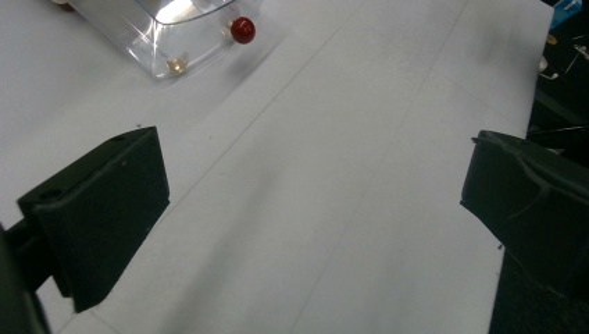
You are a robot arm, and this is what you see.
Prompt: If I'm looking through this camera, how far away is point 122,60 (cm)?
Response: about 20.7 centimetres

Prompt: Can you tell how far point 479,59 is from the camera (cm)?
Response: about 31.1 centimetres

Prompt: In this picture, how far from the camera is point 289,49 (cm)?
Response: about 24.9 centimetres

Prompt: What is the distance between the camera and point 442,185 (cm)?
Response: about 22.6 centimetres

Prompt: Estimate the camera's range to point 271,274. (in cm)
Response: about 16.9 centimetres

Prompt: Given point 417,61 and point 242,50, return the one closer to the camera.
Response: point 242,50

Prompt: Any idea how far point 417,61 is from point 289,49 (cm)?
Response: about 12.5 centimetres

